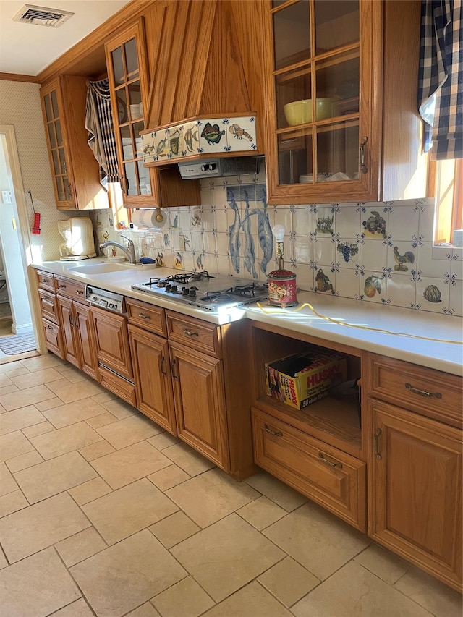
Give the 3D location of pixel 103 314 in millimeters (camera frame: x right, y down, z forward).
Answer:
(-825, 37, 3027)

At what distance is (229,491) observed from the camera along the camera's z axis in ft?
7.28

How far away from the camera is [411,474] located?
1.54m

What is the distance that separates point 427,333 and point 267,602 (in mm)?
1079

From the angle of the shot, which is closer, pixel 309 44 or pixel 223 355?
pixel 309 44

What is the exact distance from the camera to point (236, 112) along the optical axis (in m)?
2.20

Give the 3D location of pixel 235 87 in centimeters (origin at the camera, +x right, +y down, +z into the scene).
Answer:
(2, -105, 221)

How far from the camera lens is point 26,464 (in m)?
2.57

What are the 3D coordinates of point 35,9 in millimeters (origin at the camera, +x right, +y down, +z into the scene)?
(-1094, -1670, 2619)

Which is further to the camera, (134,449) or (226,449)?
(134,449)

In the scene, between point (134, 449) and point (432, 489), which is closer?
point (432, 489)

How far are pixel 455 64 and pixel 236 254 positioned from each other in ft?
4.88

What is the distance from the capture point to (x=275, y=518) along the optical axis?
2020mm

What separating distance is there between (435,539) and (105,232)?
3.53m

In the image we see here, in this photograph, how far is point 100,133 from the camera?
373 cm

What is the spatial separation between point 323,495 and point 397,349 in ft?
2.58

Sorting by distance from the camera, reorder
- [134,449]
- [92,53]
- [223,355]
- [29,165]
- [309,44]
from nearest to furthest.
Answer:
1. [309,44]
2. [223,355]
3. [134,449]
4. [92,53]
5. [29,165]

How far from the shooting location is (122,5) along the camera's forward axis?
2.65 m

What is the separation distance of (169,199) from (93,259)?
1.60 metres

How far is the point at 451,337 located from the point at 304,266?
3.12 ft

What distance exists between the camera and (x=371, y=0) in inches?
59.5

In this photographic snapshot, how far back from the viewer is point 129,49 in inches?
110

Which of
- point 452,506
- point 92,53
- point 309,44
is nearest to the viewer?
point 452,506
